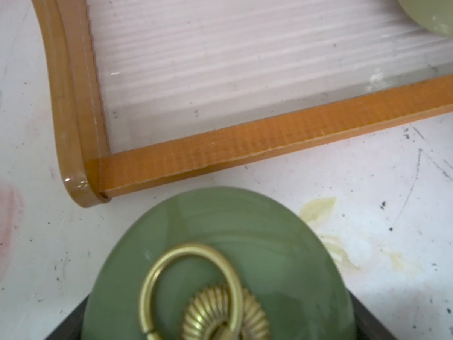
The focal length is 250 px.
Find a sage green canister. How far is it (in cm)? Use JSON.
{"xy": [276, 276], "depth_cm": 6.7}
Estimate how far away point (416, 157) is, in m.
0.162
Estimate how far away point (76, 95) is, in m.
0.122
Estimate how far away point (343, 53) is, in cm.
17.0
